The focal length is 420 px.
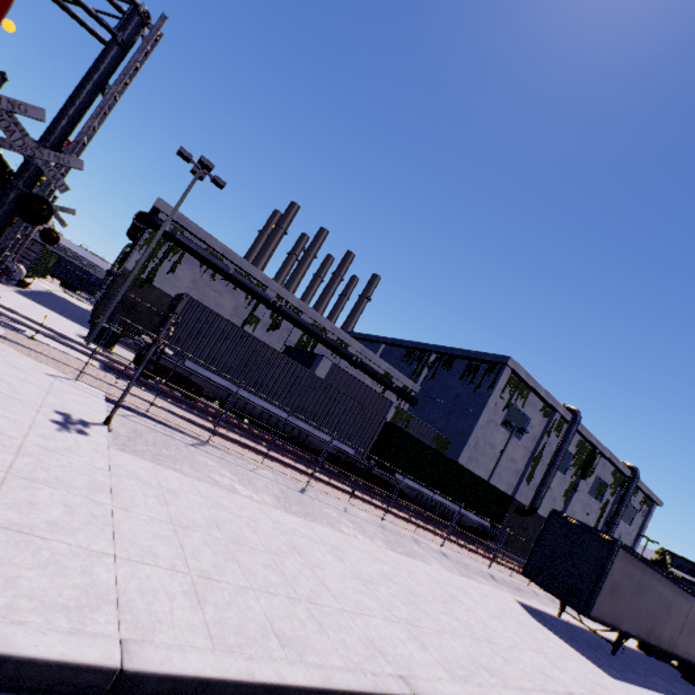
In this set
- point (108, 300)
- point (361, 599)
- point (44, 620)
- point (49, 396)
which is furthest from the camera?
point (108, 300)

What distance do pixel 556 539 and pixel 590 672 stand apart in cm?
523

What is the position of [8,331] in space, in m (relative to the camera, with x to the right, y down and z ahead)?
(-10.25, -0.43, 12.61)

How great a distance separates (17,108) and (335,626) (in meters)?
11.0

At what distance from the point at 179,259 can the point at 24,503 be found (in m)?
32.1

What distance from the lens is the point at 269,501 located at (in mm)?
11431

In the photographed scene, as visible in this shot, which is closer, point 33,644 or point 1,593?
point 33,644

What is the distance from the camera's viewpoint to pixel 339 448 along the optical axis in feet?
71.7

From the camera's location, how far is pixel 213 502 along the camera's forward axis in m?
7.70

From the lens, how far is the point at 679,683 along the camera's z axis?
17.4 m

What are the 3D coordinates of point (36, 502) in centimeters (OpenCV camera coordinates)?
(-349, 175, 456)

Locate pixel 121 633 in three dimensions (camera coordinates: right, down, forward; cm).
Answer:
(-189, 240, 333)

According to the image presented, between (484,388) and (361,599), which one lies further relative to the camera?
(484,388)

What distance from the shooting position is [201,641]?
12.4ft

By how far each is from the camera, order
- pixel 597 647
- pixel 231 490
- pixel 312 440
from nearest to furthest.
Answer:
1. pixel 231 490
2. pixel 597 647
3. pixel 312 440

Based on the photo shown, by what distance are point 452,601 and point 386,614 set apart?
4187 mm

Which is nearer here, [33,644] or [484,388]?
[33,644]

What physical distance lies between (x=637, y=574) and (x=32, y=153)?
73.5 ft

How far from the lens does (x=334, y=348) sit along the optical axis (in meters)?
40.0

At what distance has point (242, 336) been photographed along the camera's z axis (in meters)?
18.9

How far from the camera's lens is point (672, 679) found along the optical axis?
681 inches

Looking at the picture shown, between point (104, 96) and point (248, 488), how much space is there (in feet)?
33.9

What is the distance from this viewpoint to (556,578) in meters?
14.9
